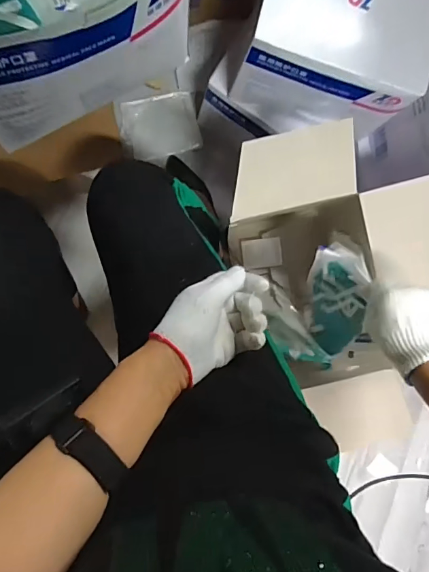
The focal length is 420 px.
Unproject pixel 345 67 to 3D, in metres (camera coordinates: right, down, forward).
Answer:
(0.188, -0.314, 0.639)

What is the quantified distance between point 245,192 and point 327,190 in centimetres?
12.1

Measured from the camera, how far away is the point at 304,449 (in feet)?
1.351

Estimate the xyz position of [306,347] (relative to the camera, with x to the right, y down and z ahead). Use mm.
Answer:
(142, 95, 652)

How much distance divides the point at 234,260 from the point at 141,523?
1.770 ft

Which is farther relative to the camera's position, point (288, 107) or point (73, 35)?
point (288, 107)

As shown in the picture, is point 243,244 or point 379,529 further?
point 379,529

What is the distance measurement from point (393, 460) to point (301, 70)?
92.5 centimetres

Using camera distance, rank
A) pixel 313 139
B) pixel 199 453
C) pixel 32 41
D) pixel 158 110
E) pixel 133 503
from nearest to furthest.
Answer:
pixel 133 503
pixel 199 453
pixel 32 41
pixel 313 139
pixel 158 110

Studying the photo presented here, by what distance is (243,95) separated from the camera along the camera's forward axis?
746 millimetres

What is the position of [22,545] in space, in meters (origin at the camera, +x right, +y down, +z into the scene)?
(-0.116, 0.156, 0.238)

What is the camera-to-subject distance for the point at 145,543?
11.50 inches

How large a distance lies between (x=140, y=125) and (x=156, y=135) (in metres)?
0.040

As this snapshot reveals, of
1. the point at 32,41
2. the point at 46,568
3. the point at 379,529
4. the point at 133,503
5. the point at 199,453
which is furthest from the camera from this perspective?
the point at 379,529

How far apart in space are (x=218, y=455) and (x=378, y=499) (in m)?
0.915

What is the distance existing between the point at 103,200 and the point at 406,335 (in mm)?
377

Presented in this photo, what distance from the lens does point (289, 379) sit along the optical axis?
0.466 m

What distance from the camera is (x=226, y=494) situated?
325 millimetres

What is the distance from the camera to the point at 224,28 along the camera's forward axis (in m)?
0.939

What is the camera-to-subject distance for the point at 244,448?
345 mm

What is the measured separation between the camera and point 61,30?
38.1 centimetres

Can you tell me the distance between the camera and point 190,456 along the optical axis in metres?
0.336

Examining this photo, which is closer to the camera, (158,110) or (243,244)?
(243,244)
